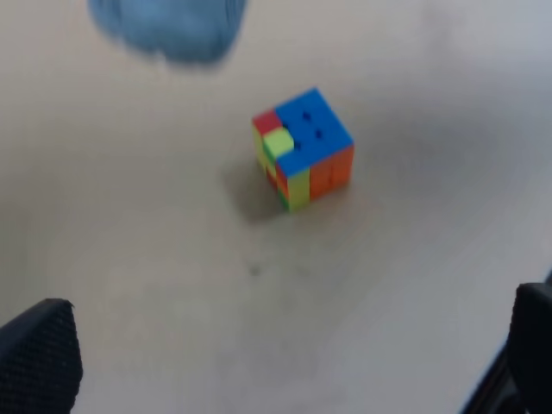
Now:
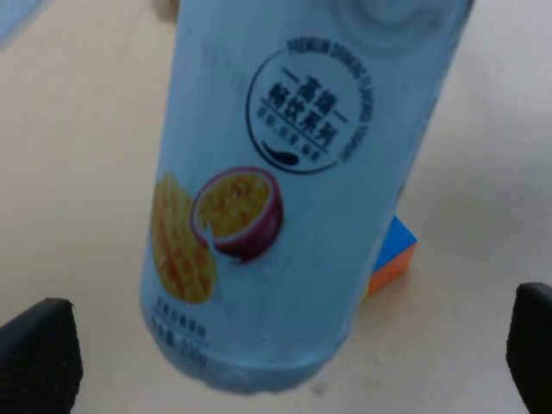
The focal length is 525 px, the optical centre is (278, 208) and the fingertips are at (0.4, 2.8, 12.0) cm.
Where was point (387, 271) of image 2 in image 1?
[327, 173]
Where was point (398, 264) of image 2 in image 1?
[337, 169]
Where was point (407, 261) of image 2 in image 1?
[347, 171]
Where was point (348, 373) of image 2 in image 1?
[282, 260]
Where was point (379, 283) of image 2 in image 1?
[319, 186]
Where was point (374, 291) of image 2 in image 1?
[316, 195]
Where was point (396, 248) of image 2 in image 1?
[333, 146]
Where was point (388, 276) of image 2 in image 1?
[329, 181]
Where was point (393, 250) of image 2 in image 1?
[330, 146]
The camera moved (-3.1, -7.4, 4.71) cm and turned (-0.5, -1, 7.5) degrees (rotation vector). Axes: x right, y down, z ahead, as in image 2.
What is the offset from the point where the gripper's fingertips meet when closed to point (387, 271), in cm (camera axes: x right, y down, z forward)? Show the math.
Same point in image 1: (327, 173)
Lens distortion: small
Without the rotation = (327, 173) rotated by (0.5, 1, -7.5) degrees = (331, 162)
Parallax in y = 162 - 271 = -109 px
Pixels from centre = 162 - 208 = -46 px
Depth = (focal length * move down - pixels from centre * move ahead) / parallax = (525 * (-7.4) - (-46) * 4.71) / (-109) = (-3885 - (-216.66)) / (-109) = -3668.34 / (-109) = 33.7 cm
Right of the camera = (x - centre x) * depth / focal length = (387 - 278) * 33.7 / 525 = 7.0 cm
Down from the camera = (y - centre y) * depth / focal length = (271 - 208) * 33.7 / 525 = 4.0 cm
Offset = (right, down, depth) - fingertips = (7.0, 4.0, 33.7) - (0.4, 2.8, 12.0) = (6.6, 1.2, 21.7) cm
If I closed now, would that point be between the fingertips? no
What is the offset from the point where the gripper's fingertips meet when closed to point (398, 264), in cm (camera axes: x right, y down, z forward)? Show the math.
Same point in image 1: (337, 169)
Lens distortion: small
Without the rotation = (337, 169) rotated by (0.5, 1, -7.5) degrees = (340, 156)
Parallax in y = 156 - 264 = -108 px
Pixels from centre = 156 - 208 = -52 px
Depth = (focal length * move down - pixels from centre * move ahead) / parallax = (525 * (-7.4) - (-52) * 4.71) / (-108) = (-3885 - (-244.92)) / (-108) = -3640.08 / (-108) = 33.7 cm
Right of the camera = (x - centre x) * depth / focal length = (398 - 278) * 33.7 / 525 = 7.7 cm
Down from the camera = (y - centre y) * depth / focal length = (264 - 208) * 33.7 / 525 = 3.6 cm
Offset = (right, down, depth) - fingertips = (7.7, 3.6, 33.7) - (0.4, 2.8, 12.0) = (7.3, 0.8, 21.7) cm
If I closed now, would that point be between the fingertips? no
